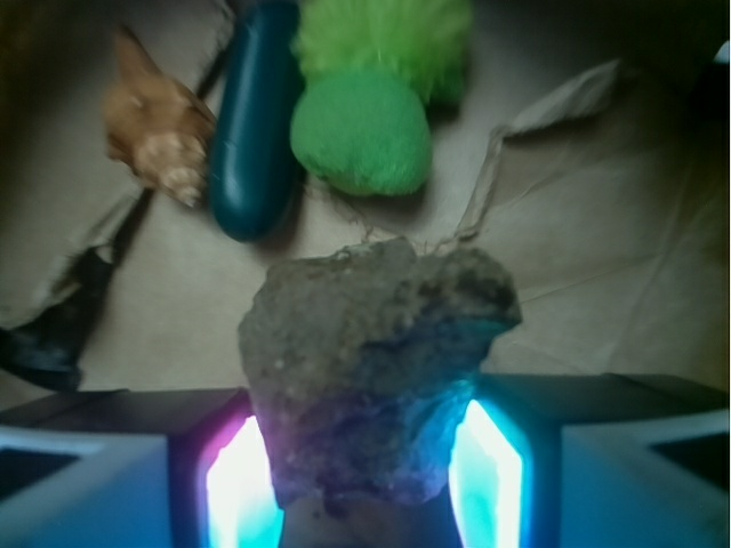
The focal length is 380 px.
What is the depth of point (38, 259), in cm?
13.8
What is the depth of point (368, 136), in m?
0.086
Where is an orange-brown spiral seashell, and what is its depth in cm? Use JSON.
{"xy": [155, 119], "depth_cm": 10.1}
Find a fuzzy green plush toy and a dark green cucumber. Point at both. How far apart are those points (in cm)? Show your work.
Fuzzy green plush toy: at (366, 102), depth ≈ 8.5 cm
Dark green cucumber: at (252, 119), depth ≈ 10.2 cm
Difference across the image ≈ 3.0 cm
Depth difference = 10.2 - 8.5 = 1.7 cm
Distance = sqrt(difference across the image^2 + depth difference^2) = sqrt(3.0^2 + 1.7^2) = 3.4 cm
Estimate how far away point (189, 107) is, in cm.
10.4
